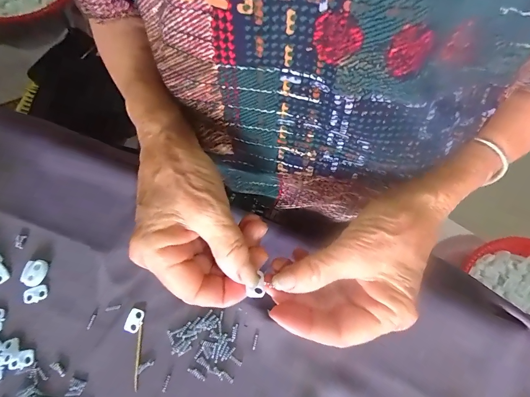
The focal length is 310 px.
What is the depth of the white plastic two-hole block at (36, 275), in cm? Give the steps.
Edges: (21, 273), (47, 273)
True span ≈ 2.2 cm
Apparent span = 47 − 21 = 26 px
Depth = focal length × true span ÷ apparent span = 310 × 2.2 ÷ 26 = 26.2 cm
